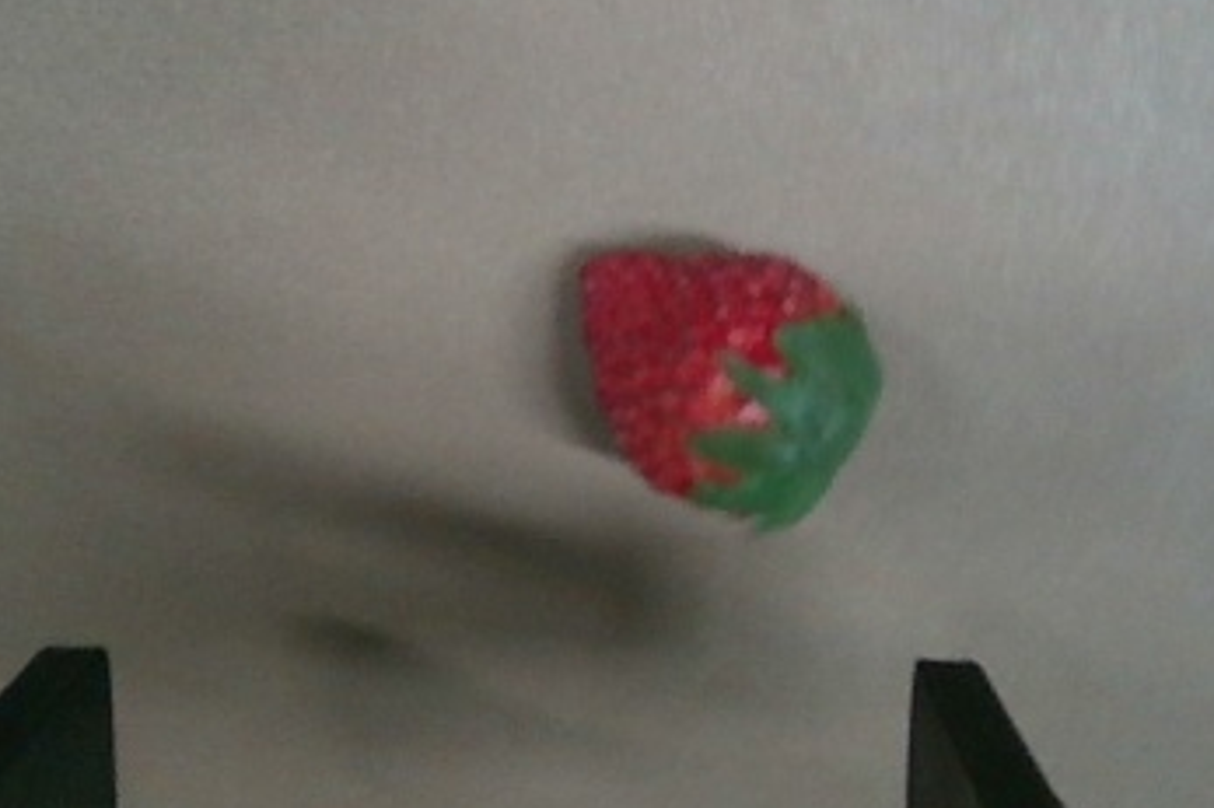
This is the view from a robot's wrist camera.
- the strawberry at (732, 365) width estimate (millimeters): 32
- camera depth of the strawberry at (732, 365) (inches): 5.9
